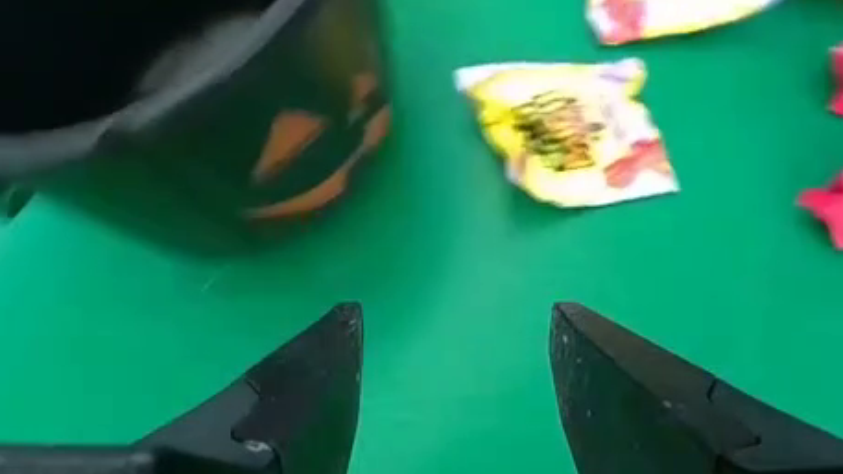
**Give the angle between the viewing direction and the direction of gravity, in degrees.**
22 deg.

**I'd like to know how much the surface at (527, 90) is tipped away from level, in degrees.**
6 deg.

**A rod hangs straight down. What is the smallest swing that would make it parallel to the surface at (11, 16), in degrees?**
7 deg.

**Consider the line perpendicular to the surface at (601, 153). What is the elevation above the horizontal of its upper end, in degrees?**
66 deg.

